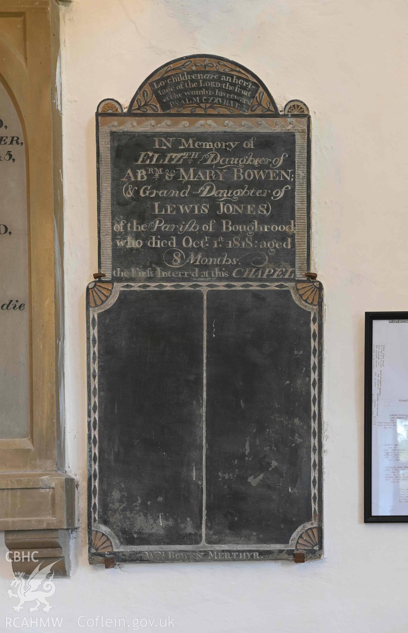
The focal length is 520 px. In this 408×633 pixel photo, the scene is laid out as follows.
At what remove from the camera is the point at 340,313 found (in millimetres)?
2191

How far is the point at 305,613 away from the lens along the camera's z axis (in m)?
2.10

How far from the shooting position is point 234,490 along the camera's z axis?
209cm

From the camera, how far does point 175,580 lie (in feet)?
6.88

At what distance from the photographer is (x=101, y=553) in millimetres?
2068

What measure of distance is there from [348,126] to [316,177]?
257 mm

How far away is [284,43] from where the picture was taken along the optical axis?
7.25 ft

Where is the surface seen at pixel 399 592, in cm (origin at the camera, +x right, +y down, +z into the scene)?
(79, 112, 212)

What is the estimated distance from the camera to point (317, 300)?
2148mm

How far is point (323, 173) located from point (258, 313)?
0.66 m

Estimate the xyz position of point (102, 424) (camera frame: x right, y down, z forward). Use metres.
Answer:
(-0.40, 0.43, 2.10)

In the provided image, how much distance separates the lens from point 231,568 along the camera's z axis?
2104mm

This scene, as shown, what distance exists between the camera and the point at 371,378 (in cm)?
215

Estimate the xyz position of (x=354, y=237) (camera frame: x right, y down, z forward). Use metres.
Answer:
(0.63, -0.33, 2.21)

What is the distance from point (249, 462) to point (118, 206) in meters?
1.17

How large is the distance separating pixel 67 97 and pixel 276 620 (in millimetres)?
2300

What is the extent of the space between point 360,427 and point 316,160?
44.4 inches

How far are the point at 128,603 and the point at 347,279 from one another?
159 cm
